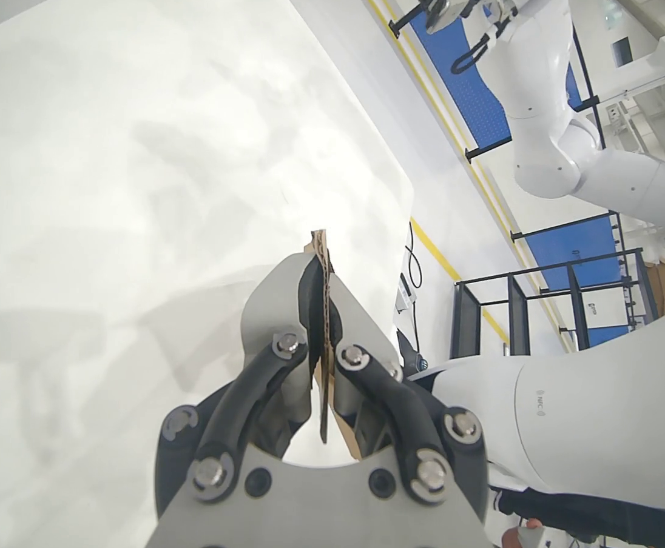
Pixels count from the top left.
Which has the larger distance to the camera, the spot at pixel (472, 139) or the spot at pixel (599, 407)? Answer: The spot at pixel (472, 139)
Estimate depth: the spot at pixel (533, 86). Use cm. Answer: ~37.6 centimetres
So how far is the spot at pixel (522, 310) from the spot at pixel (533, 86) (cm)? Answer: ~199.9 centimetres
